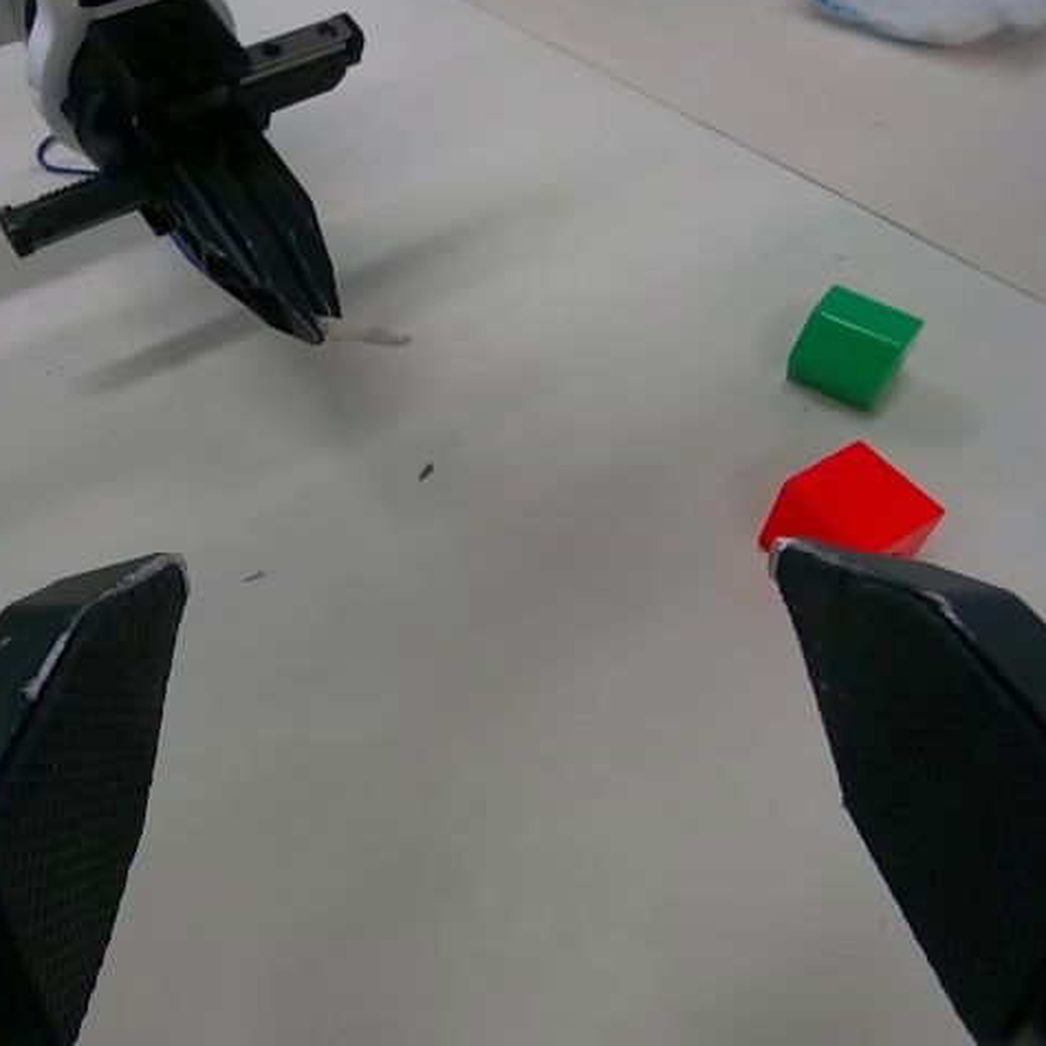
If you crop this photo a little at a time from the top edge, which of the red block near (851, 500) or the green block near (855, 340) gets cut off first? -> The green block
If the image is revealed gradually from the bottom up, which of the green block near (855, 340) or the red block near (851, 500) appears first? -> The red block
